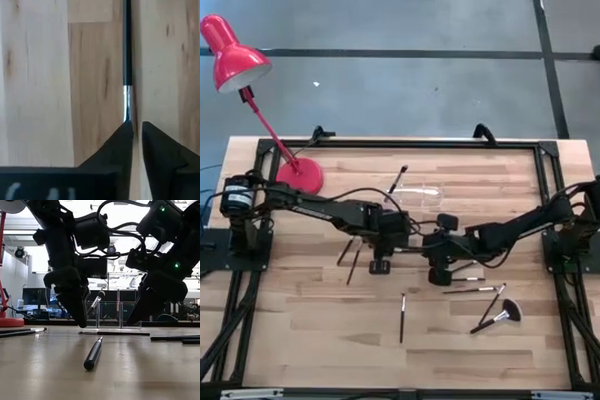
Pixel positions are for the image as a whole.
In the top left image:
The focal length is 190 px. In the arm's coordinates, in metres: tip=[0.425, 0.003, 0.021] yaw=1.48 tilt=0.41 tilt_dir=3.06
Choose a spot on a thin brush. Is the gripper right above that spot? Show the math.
Thin brush: at (126, 49)
Spot straight below the gripper: (138, 129)
Gap right in the picture ≈ -0.008 m
Gap up in the picture ≈ 0.054 m
Picture right, in the arm's axes = (cos(yaw), sin(yaw)) = (cos(1.48), sin(1.48)) = (0.091, 0.996)
Picture up, in the arm's axes = (-sin(yaw), cos(yaw)) = (-0.996, 0.091)
Move = gap right × picture right + gap up × picture up = -0.008 × (0.091, 0.996) + 0.054 × (-0.996, 0.091) = (-0.055, -0.003) m
New position = tip + move = (0.425, 0.003) + (-0.055, -0.003) = (0.370, 0.000) m
Distance to move = √((-0.055)² + (-0.003)²) = 0.055 m
Lined up (within 0.02 m)? 0.055 ≥ 0.02, so no
